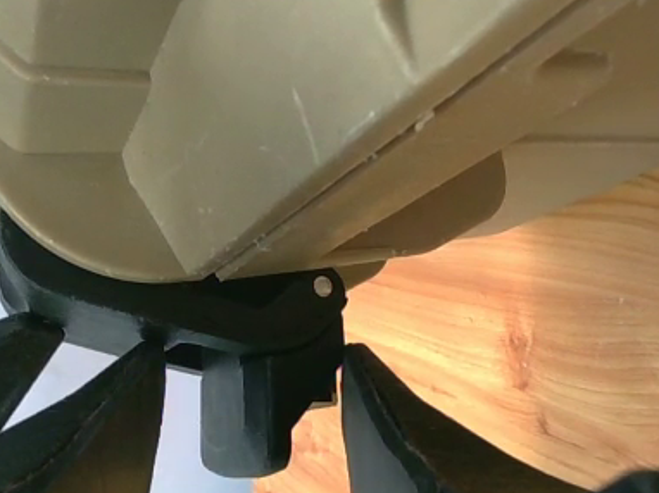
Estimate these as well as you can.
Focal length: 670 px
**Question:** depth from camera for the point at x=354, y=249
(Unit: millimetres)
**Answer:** 143 millimetres

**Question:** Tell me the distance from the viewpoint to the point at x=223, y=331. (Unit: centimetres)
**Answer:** 13.0 centimetres

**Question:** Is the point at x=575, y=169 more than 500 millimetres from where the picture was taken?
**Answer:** no

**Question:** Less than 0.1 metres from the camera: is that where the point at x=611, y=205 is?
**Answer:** no

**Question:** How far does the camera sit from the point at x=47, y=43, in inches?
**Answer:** 3.6 inches

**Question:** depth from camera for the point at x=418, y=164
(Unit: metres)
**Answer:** 0.086 metres

